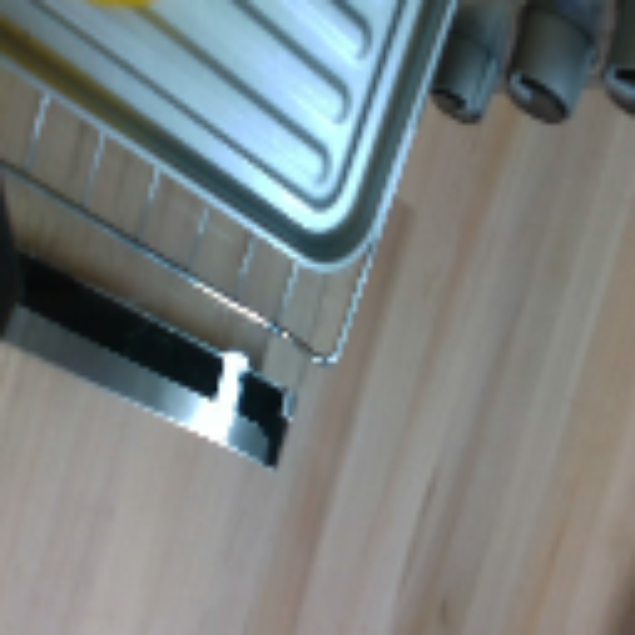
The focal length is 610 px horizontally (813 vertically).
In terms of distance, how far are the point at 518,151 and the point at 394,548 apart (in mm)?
205

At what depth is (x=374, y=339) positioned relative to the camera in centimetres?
37.0

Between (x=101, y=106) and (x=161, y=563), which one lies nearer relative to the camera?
(x=101, y=106)

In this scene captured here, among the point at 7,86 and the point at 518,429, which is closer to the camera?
the point at 7,86

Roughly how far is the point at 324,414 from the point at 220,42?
0.583ft

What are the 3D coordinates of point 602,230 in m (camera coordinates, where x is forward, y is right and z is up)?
(0.414, 0.190, 0.043)

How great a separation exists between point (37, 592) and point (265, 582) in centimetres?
12.5

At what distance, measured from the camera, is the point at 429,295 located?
38.0 centimetres

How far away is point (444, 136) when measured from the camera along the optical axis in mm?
369

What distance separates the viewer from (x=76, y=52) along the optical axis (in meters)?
0.233

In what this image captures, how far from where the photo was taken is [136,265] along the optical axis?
1.026 ft

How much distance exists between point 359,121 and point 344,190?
2.4 centimetres

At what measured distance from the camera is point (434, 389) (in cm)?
38.9

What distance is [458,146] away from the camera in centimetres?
37.3

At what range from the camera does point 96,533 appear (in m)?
0.331

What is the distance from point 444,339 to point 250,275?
13.0 centimetres

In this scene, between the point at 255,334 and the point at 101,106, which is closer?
the point at 101,106

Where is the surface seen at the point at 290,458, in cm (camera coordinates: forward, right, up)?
(36.2, -1.7, -6.3)

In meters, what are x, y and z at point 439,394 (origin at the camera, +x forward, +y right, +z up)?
(0.391, 0.077, -0.038)

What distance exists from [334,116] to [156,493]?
182mm

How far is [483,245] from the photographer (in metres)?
0.388
